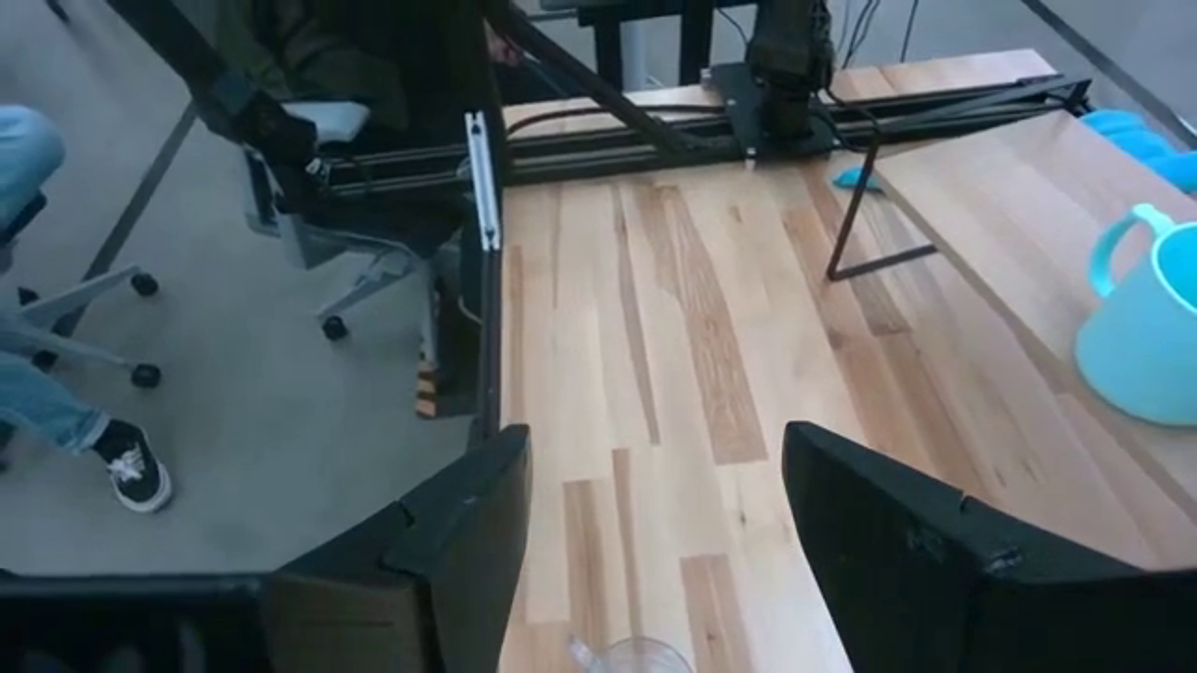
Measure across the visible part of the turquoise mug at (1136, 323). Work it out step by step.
Physical span ≈ 12.4 cm
Edges: (1136, 206), (1136, 415)
Span in pixels = 415 - 206 = 209 px
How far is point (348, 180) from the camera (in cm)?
76.3
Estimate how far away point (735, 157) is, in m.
0.757
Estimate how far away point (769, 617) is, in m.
0.442
